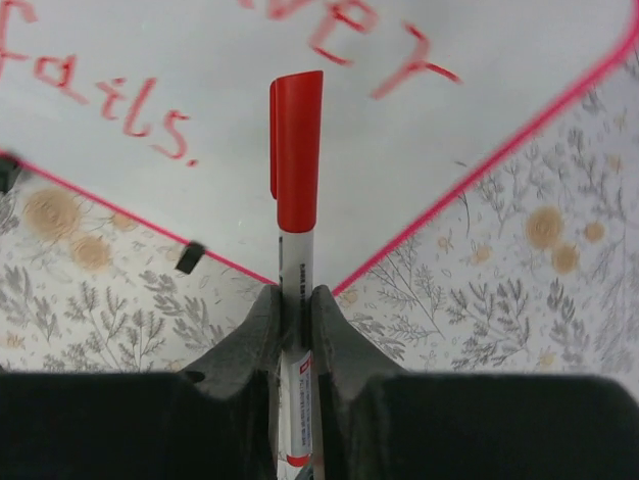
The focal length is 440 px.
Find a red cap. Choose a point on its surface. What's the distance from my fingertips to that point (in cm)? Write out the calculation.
Where the fingertips would meet: at (296, 294), depth ≈ 14.9 cm
Red cap: at (296, 89), depth ≈ 10.3 cm
Forward = object depth - fingertip depth = 10.3 - 14.9 = -4.6 cm
Right of the fingertips ≈ 0.0 cm
Down from the fingertips ≈ -5.3 cm
Distance = √(forward² + right² + down²) = √((-4.6)² + 0.0² + (-5.3)²) = 7.0 cm
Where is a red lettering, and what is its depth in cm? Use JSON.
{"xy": [416, 65], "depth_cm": 19.2}
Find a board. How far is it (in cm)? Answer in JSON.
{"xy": [106, 82], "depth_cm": 24.1}
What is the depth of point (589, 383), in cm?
3.3
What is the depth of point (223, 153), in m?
0.261
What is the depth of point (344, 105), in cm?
21.6
